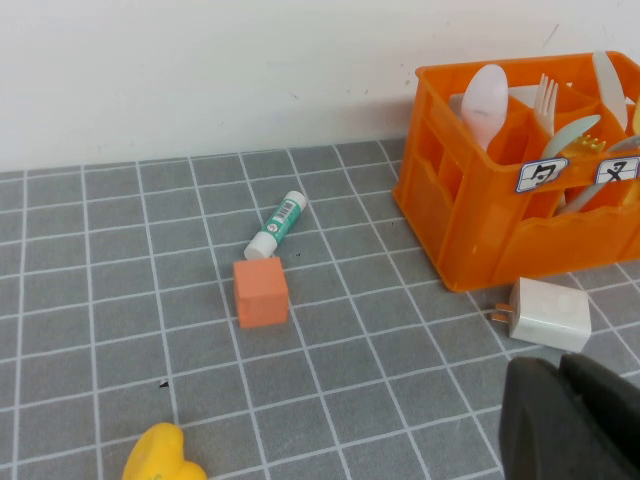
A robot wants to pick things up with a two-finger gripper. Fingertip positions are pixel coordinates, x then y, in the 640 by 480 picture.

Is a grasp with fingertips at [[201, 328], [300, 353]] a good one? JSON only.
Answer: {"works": false, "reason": "misses"}

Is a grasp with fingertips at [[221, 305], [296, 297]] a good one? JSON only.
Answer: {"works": true}

